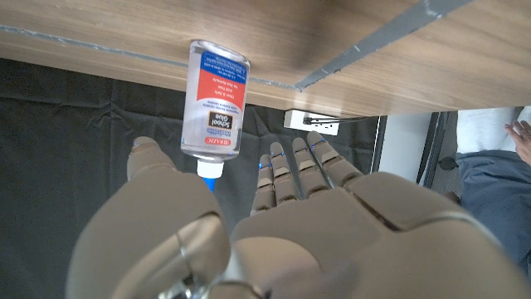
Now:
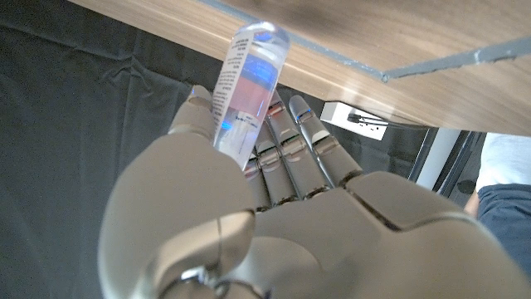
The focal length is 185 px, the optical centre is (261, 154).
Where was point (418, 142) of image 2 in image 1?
[373, 131]
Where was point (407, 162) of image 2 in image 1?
[368, 150]
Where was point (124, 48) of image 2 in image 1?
[104, 97]
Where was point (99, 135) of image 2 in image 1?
[88, 176]
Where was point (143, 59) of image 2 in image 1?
[120, 103]
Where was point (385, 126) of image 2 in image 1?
[337, 123]
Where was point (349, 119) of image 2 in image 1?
[304, 122]
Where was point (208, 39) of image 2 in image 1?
[169, 80]
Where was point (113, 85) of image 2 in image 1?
[97, 129]
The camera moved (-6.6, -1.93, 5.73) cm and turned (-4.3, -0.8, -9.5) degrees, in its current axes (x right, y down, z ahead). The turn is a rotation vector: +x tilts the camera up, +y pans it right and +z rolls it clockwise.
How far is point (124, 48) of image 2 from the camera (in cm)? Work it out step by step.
Same point in image 1: (104, 97)
Lens distortion: small, but non-square pixels can throw off triangulation
Depth by eye ≈ 41.3 cm
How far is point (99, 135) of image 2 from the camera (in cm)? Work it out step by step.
Same point in image 1: (88, 176)
Lens distortion: small
With the camera's turn undone = (88, 176) rotated by (4.3, 0.8, 9.5) degrees = (93, 134)
Disparity in x = 93 - 99 = -6 px, too small to triangulate
Depth by eye ≈ 45.2 cm
